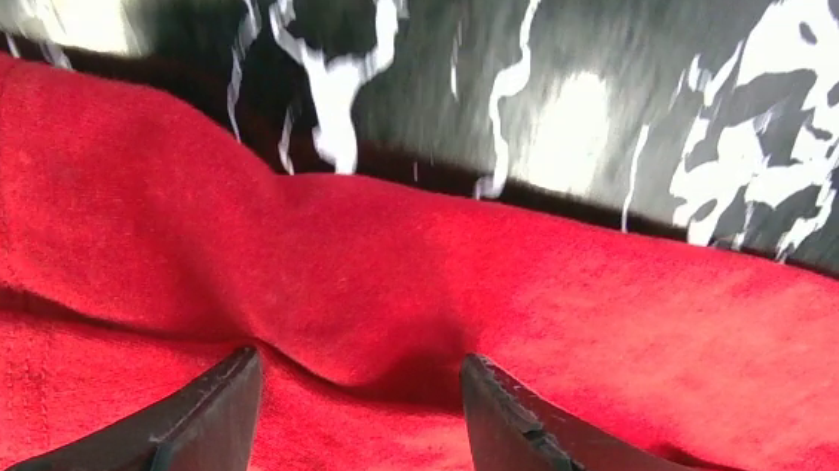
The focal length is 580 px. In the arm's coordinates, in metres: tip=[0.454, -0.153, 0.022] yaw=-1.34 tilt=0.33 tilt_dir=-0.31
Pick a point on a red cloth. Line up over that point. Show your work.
Red cloth: at (91, 241)
Where the gripper would land: (358, 362)
Offset right in the picture ≈ -0.058 m
Offset up in the picture ≈ 0.039 m
Picture right, in the arm's axes = (cos(yaw), sin(yaw)) = (cos(-1.34), sin(-1.34)) = (0.229, -0.973)
Picture up, in the arm's axes = (-sin(yaw), cos(yaw)) = (0.973, 0.229)
Move = offset right × picture right + offset up × picture up = -0.058 × (0.229, -0.973) + 0.039 × (0.973, 0.229) = (0.025, 0.065) m
Target = tip + move = (0.454, -0.153) + (0.025, 0.065) = (0.479, -0.088) m
Distance to move = √(0.025² + 0.065²) = 0.070 m
Lined up to begin with (within 0.02 m)? 0.070 ≥ 0.02, so no
